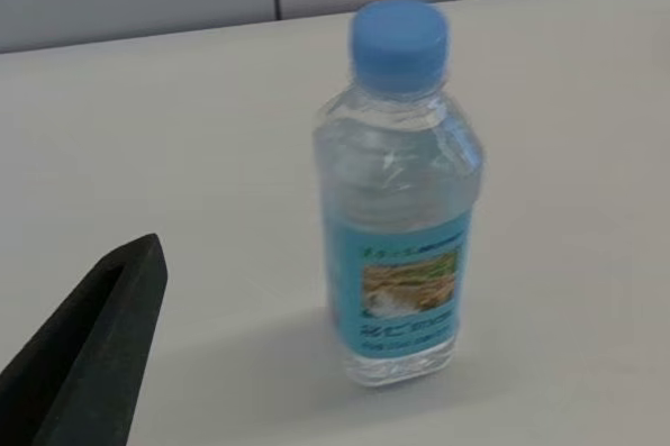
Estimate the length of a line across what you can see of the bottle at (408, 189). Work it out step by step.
Real span: about 5.8 cm
Opposite edges: (322, 198), (478, 183)
Span in pixels = sqrt((478 - 322)^2 + (198 - 183)^2) = 157 px
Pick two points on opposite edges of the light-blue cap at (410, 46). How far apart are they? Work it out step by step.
Real span: about 3.1 cm
Opposite edges: (351, 46), (447, 46)
Span in pixels = 447 - 351 = 96 px
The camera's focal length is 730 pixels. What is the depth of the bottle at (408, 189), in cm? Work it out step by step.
Depth = focal length * real span / span in pixels = 730 * 5.8 / 157 = 27.0 cm
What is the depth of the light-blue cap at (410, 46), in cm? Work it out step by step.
Depth = focal length * real span / span in pixels = 730 * 3.1 / 96 = 23.6 cm
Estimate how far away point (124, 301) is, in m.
0.101
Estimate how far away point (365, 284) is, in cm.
29.0
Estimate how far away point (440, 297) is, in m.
0.304
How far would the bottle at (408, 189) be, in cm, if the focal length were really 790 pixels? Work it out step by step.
Depth = focal length * real span / span in pixels = 790 * 5.8 / 157 = 29.2 cm
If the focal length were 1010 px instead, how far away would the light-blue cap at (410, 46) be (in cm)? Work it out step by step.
Depth = focal length * real span / span in pixels = 1010 * 3.1 / 96 = 32.6 cm
